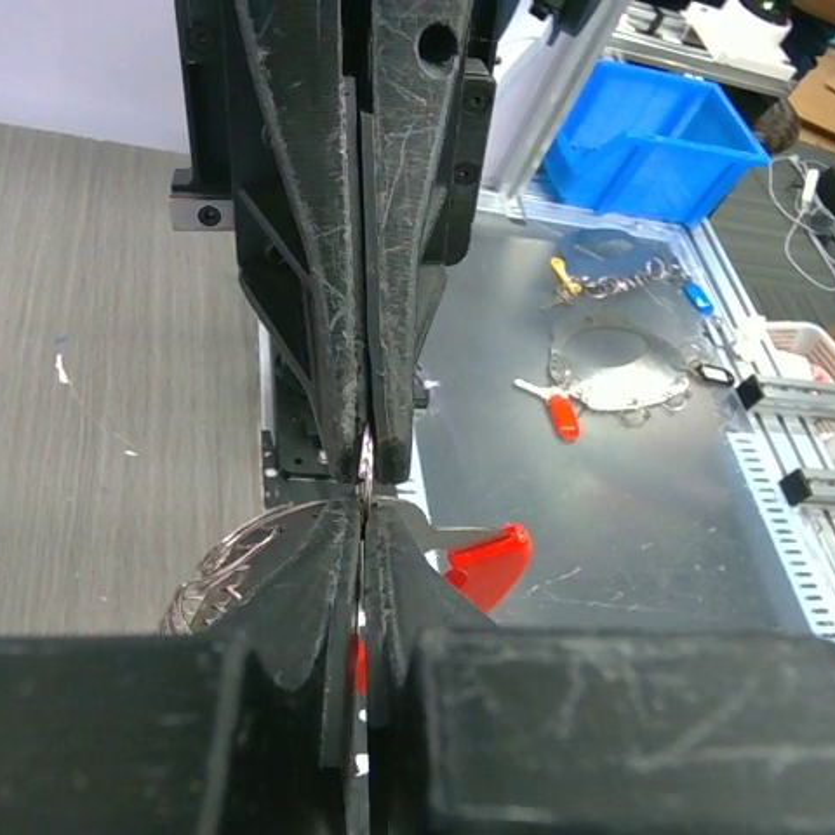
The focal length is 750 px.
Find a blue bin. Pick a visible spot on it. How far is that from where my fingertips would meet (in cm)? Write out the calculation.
Where the fingertips would meet: at (357, 512), depth ≈ 14.9 cm
Blue bin: at (654, 148), depth ≈ 82.7 cm
Forward = object depth − fingertip depth = 82.7 − 14.9 = 67.8 cm
Right of the fingertips ≈ 31.7 cm
Down from the fingertips ≈ -32.0 cm
Distance = √(forward² + right² + down²) = √(67.8² + 31.7² + (-32.0)²) = 81.4 cm
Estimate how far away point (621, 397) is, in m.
0.723
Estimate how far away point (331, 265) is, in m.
0.137
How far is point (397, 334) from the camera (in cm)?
13.6
